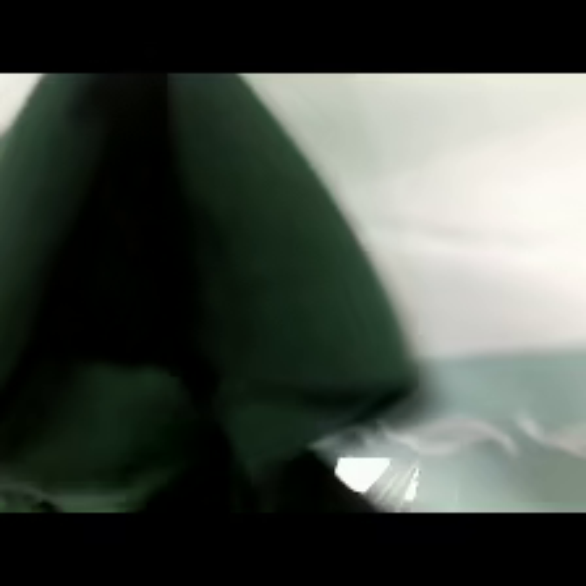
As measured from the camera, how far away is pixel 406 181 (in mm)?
124

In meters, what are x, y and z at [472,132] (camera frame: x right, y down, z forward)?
(0.041, -0.036, 0.113)

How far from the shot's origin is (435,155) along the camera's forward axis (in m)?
0.118

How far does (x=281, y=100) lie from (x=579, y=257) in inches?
2.71

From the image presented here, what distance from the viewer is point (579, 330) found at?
0.119 metres

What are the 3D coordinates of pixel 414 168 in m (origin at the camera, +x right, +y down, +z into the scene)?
(0.033, -0.032, 0.122)

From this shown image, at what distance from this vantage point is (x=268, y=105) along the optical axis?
13.3 centimetres

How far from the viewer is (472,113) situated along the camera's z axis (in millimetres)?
111

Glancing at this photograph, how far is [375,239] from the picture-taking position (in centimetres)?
13.4

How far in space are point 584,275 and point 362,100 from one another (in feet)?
0.180

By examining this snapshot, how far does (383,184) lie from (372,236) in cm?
1.2

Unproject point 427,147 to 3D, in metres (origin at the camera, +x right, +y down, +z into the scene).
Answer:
(0.034, -0.035, 0.118)

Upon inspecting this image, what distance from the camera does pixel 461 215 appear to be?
12.1cm

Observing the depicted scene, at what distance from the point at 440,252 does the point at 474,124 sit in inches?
1.06

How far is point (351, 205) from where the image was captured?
0.133 meters

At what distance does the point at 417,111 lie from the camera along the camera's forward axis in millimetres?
116
